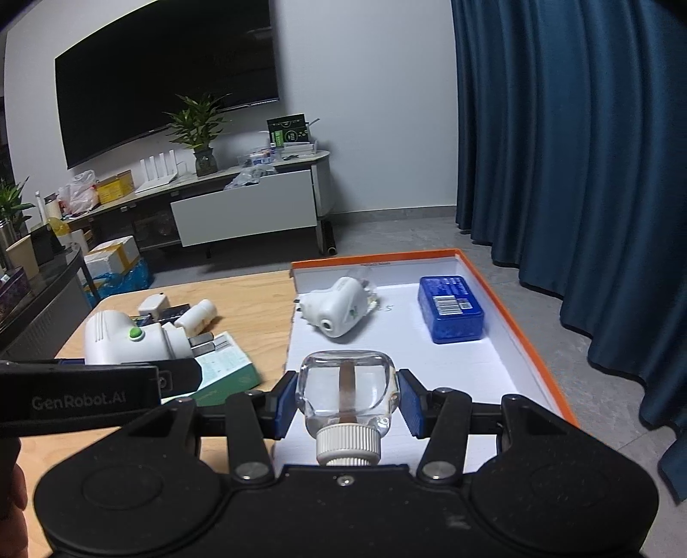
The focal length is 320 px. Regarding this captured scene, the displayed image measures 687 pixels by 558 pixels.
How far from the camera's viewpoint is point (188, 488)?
0.152 feet

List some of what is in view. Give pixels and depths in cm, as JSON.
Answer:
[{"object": "white plug adapter", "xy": [339, 309], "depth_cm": 31.9}, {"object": "white cap", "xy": [348, 444], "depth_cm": 9.6}, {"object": "orange-rimmed white tray", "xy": [507, 378], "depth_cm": 27.2}, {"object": "blue box", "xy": [451, 309], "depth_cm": 31.5}]

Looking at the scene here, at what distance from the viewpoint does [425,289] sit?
353 millimetres

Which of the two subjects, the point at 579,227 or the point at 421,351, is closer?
the point at 421,351

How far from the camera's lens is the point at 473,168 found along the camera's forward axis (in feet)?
4.363

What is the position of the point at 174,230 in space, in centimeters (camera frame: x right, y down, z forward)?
(-81.6, -34.2, 133.1)

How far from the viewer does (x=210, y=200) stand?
1.118 metres

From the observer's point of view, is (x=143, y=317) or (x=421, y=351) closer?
(x=421, y=351)

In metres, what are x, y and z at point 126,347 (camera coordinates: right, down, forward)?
(-0.110, 0.022, 0.130)

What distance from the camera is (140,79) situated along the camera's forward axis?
1.056m

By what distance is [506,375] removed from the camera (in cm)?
27.5

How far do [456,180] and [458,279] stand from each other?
4.781 ft

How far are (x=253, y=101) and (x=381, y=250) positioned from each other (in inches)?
36.91

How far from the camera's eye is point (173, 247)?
5.179ft

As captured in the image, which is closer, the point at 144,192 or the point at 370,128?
the point at 144,192

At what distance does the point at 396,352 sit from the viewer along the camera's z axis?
0.320 m

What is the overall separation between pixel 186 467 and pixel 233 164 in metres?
1.673

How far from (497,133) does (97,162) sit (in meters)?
2.087
